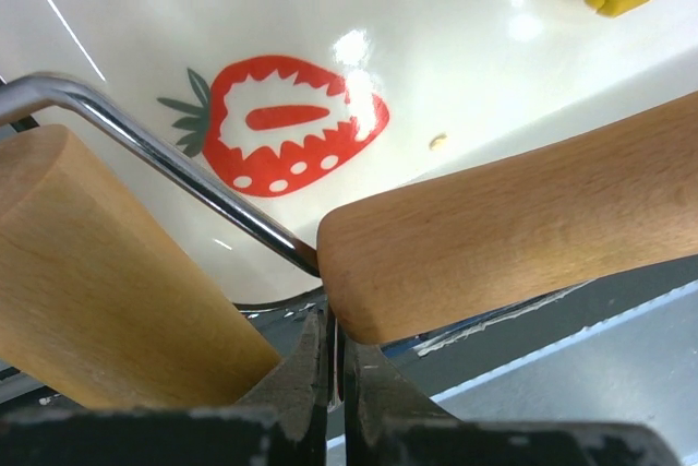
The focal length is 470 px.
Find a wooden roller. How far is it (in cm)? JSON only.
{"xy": [33, 261], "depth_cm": 7.7}
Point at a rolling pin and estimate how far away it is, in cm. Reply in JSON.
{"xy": [669, 186], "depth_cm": 7.1}
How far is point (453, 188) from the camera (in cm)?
8.3
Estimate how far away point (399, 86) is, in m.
0.153
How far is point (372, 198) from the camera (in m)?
0.091
